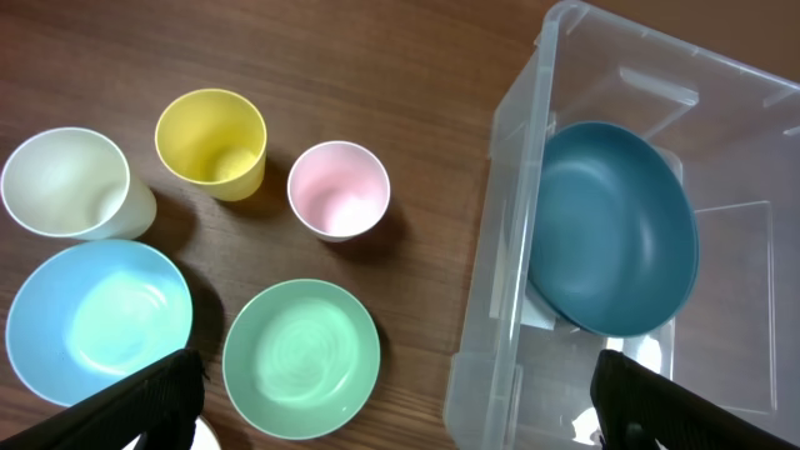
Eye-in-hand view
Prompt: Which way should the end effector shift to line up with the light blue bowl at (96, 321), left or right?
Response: left

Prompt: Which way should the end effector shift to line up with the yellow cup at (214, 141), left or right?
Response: left

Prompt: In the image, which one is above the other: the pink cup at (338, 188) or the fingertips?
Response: the pink cup at (338, 188)

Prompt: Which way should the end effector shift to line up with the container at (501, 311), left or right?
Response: right

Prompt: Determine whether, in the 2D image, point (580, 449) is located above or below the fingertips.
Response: below

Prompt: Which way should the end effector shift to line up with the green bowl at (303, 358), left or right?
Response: left

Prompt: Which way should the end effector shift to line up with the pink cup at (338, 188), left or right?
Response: left

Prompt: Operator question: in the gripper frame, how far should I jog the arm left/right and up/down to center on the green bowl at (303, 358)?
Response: 8.5 cm to the left, then 18.6 cm down

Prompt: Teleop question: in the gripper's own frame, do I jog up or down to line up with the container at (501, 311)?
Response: down

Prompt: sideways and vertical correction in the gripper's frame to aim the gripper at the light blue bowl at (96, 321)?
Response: 24.7 cm to the left, then 14.1 cm down

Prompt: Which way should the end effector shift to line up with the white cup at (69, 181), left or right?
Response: left

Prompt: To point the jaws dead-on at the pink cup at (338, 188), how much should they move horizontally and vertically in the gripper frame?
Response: 5.9 cm to the left, then 6.4 cm down

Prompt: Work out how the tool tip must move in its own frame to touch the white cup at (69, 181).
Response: 25.5 cm to the left, then 3.3 cm down, then 22.1 cm forward

